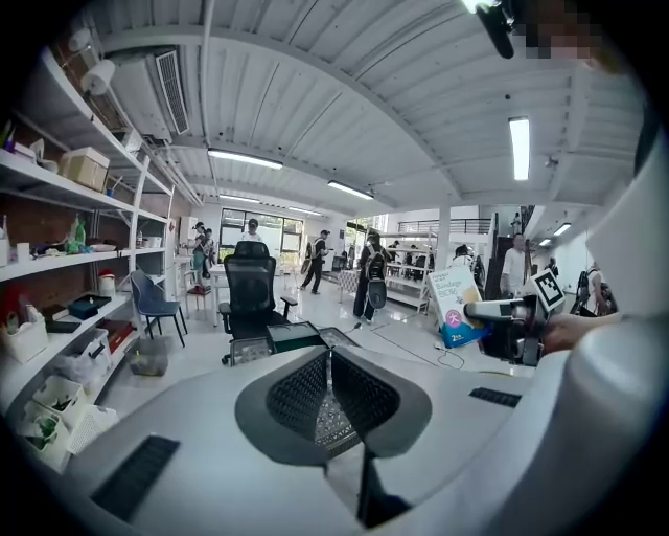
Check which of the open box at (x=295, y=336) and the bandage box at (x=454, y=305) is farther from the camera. The open box
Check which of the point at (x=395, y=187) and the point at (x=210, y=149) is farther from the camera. The point at (x=395, y=187)
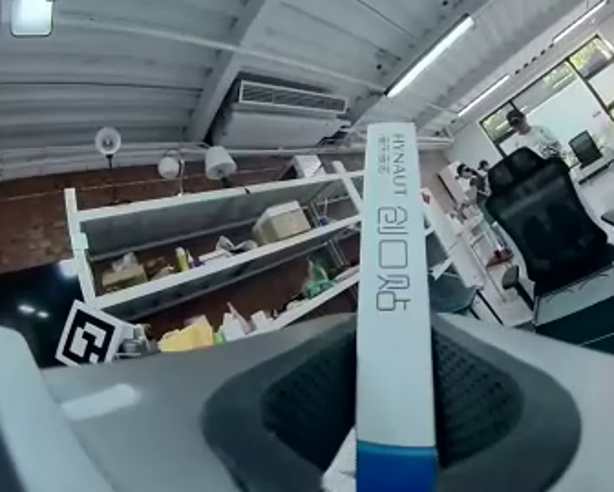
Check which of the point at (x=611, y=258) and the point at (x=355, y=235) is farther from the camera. The point at (x=355, y=235)
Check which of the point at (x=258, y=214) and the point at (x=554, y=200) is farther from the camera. The point at (x=258, y=214)
